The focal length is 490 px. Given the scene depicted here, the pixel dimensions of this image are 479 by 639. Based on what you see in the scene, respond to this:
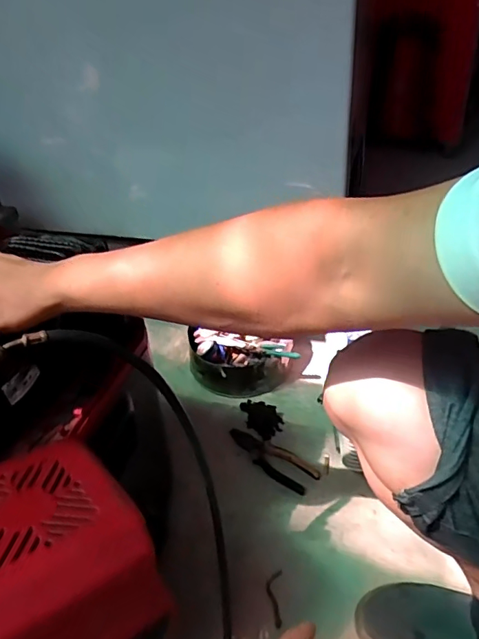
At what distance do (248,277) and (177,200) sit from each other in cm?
177.3

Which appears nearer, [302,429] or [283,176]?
[302,429]

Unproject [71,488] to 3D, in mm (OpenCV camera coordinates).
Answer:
(-141, 142, 416)

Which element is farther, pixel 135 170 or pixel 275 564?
pixel 135 170

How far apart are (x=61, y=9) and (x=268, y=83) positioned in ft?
1.950

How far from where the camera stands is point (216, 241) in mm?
358

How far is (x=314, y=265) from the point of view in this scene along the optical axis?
32.8 centimetres

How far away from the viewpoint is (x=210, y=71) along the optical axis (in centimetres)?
149.5

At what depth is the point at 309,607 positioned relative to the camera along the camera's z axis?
0.722m

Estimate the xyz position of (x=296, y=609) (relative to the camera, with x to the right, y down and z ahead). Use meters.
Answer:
(0.083, 0.423, 0.721)

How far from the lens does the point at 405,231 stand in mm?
287

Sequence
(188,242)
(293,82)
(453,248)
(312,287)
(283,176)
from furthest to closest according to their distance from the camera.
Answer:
(283,176), (293,82), (188,242), (312,287), (453,248)

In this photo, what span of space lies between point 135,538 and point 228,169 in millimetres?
1689

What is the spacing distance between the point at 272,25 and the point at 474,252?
3.977 ft

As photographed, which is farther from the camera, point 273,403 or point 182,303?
point 273,403

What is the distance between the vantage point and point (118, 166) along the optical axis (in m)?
1.853

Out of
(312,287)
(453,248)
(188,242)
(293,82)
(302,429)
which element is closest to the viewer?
(453,248)

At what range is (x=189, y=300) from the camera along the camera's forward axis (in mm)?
374

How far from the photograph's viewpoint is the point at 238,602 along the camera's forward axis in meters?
0.716

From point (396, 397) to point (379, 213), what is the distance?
6.94 inches

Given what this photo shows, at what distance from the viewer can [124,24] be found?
1.338 metres

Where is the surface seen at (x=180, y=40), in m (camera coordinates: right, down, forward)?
(-0.164, -0.777, 1.375)

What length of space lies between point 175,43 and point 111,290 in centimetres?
125.7
